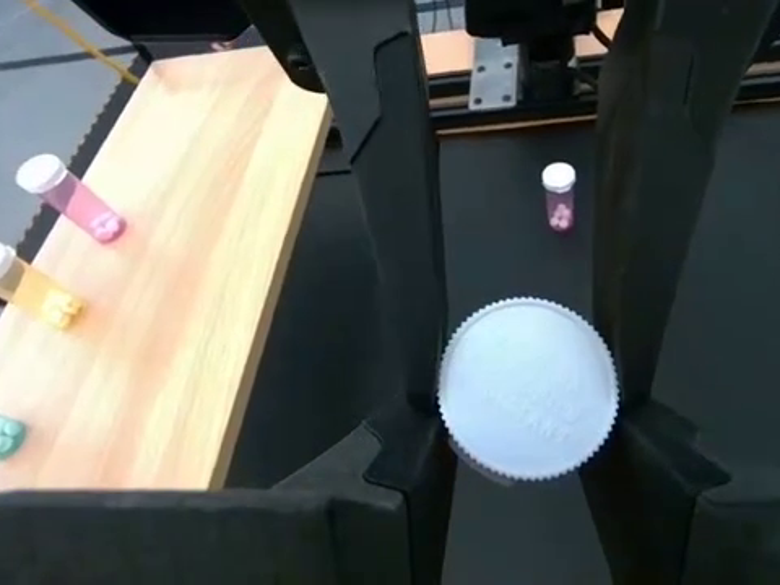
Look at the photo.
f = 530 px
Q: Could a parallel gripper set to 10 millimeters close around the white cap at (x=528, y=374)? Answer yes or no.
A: No.
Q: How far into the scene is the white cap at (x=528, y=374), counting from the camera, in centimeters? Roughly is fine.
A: Around 8 centimeters.
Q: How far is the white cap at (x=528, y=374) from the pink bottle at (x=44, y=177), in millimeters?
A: Looks like 365 millimeters.
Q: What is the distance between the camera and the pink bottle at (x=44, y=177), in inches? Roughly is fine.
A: Around 12 inches.
